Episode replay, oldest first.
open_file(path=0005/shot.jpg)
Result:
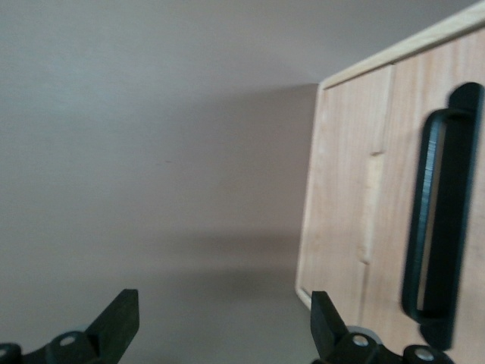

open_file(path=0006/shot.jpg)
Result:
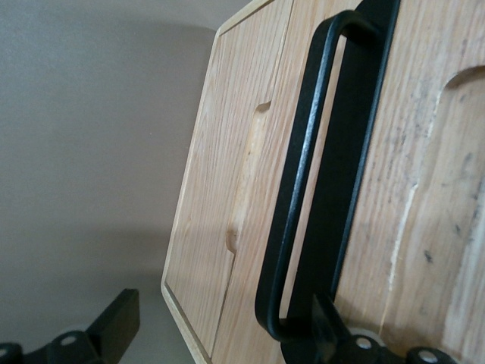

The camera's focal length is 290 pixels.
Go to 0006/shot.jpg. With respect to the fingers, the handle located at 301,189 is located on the right.
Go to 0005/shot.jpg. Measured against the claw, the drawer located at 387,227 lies right.
